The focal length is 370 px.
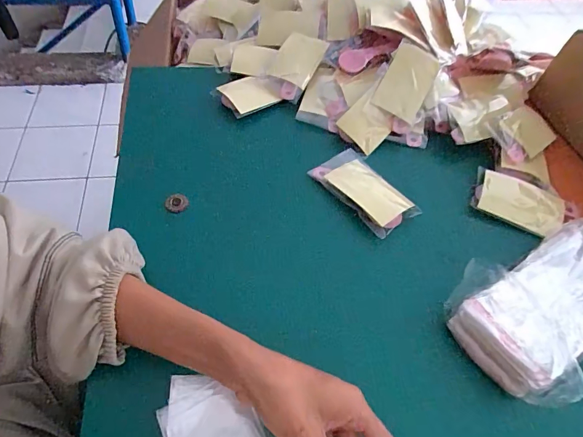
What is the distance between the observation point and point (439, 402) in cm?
37.8

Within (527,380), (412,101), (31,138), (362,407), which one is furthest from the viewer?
(31,138)

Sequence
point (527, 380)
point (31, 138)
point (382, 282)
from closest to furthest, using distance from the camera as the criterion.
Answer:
point (527, 380), point (382, 282), point (31, 138)

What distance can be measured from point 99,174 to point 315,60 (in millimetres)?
1245

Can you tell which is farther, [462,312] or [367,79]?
[367,79]

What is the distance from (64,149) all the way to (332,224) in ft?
5.148

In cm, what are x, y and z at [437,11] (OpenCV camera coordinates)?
(20.4, -29.3, 55.3)

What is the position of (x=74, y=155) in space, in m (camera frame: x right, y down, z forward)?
(-0.959, -0.280, 1.562)

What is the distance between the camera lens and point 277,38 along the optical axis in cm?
59.4

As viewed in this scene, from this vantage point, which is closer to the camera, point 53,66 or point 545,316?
point 545,316

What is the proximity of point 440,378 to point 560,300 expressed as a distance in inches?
5.10

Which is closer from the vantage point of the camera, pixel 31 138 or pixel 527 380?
pixel 527 380

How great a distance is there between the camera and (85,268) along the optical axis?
0.281 meters

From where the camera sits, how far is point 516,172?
48.0 centimetres

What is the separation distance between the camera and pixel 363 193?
0.440 meters

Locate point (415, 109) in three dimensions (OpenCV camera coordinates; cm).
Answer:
(15.9, -14.2, 50.5)

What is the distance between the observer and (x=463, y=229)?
43.7 centimetres

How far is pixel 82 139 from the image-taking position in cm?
156.3

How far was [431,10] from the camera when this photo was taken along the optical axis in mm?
580

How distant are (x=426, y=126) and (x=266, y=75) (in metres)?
0.228

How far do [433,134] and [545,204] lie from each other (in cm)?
15.1

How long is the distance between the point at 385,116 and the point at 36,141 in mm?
1659

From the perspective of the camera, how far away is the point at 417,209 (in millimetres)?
439
